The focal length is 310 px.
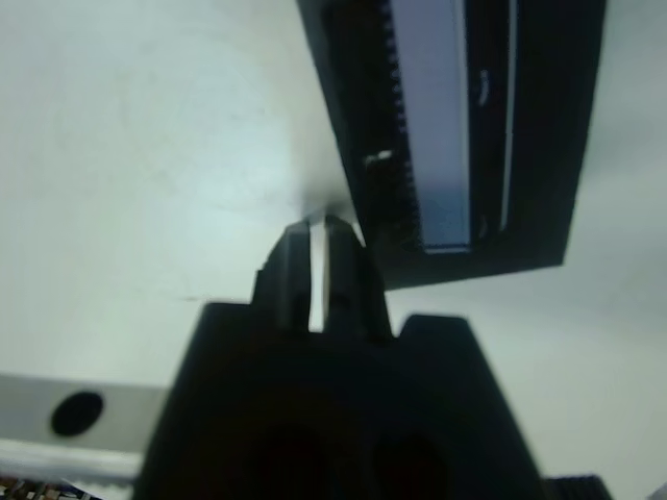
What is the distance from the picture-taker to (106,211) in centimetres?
12.6

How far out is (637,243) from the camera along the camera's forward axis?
0.380 feet

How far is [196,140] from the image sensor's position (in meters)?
0.103

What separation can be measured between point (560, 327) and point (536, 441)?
5.78 inches

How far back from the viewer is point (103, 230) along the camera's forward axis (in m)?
0.132

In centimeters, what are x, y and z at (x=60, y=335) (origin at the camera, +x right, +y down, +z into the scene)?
(-16.0, 5.3, 19.0)

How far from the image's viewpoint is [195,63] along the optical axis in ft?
0.291

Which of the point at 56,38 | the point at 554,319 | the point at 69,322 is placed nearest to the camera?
the point at 56,38

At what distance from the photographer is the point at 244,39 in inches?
3.31

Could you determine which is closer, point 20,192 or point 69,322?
point 20,192

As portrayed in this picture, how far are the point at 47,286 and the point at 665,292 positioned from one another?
0.299 metres

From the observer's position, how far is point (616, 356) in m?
0.162

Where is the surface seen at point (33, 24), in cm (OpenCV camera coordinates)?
(-8.2, -6.6, 8.4)

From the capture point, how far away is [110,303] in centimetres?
16.5

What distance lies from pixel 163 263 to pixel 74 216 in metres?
0.039

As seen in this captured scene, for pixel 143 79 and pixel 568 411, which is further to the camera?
pixel 568 411

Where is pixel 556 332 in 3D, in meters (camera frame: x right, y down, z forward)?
(0.119, 0.040, 0.152)

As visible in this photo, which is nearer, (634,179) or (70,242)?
(634,179)

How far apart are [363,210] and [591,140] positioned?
0.074 metres

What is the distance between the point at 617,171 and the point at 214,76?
0.132m

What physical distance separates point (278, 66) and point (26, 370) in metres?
0.284

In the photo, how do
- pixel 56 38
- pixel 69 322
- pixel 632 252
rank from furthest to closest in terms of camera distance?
pixel 69 322 → pixel 632 252 → pixel 56 38

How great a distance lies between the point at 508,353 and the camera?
0.546 ft
